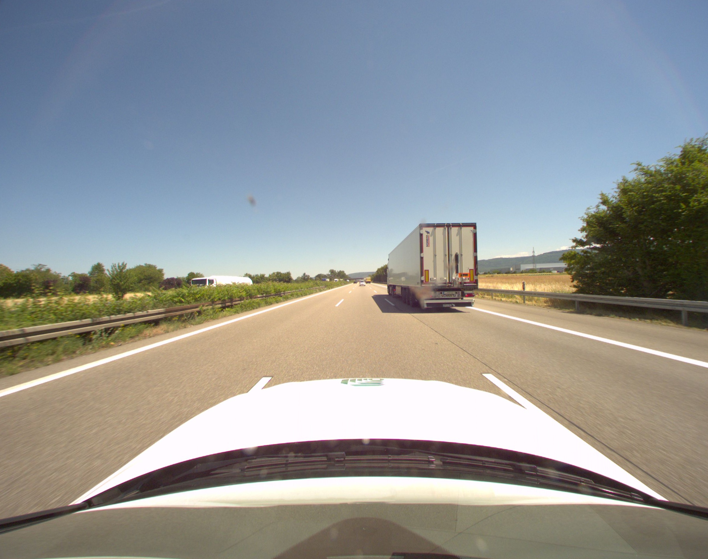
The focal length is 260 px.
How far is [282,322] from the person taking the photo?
392 inches

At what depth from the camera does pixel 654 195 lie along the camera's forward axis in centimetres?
1015

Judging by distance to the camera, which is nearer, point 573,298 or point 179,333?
point 179,333

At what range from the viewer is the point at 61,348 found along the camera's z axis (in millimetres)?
5829

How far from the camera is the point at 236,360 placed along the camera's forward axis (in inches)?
203

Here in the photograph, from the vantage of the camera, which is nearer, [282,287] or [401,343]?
[401,343]

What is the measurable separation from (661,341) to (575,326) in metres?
2.15

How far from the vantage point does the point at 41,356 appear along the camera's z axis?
5.28m

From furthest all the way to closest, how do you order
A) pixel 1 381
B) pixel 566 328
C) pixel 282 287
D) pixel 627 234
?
pixel 282 287
pixel 627 234
pixel 566 328
pixel 1 381

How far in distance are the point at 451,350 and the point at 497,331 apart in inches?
107

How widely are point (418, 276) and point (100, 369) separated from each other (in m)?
11.0

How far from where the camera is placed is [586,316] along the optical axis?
10.1 meters

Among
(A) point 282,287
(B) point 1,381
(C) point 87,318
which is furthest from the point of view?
(A) point 282,287

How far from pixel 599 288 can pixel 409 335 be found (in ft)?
38.2

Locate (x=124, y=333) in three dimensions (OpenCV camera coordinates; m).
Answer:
(-6.46, 1.51, 7.31)

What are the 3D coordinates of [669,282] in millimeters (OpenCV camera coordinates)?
(12252, 192, 10465)

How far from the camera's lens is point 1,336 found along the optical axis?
4.90 m

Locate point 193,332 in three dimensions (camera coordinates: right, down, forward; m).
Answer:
(-5.15, 1.68, 8.25)

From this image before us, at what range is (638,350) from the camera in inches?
212

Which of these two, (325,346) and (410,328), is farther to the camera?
(410,328)

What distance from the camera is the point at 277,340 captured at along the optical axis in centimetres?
689

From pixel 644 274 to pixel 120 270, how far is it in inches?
1853

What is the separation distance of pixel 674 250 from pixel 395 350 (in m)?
12.3
